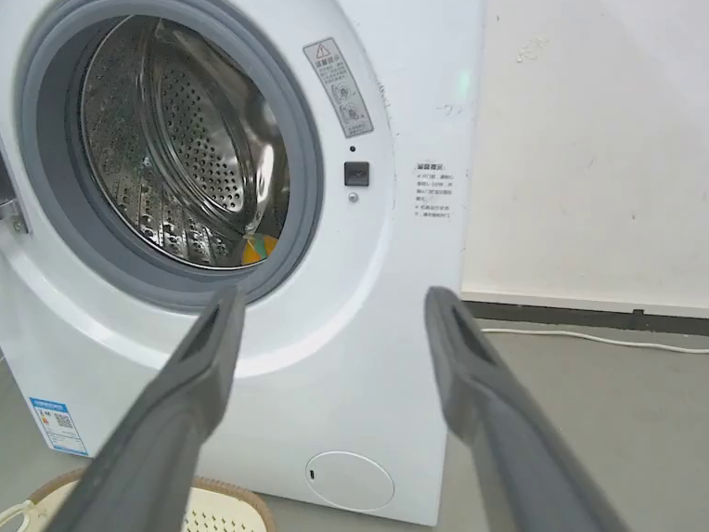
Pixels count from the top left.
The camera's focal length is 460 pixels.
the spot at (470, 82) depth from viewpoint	375 millimetres
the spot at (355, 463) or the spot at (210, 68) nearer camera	the spot at (355, 463)
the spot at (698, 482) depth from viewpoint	671 millimetres
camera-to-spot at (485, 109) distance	893 millimetres
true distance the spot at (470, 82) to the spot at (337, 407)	364 millimetres
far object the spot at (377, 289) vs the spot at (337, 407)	the spot at (337, 407)
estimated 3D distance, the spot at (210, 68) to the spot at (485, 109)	495 millimetres
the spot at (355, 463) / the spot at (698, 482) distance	526 millimetres
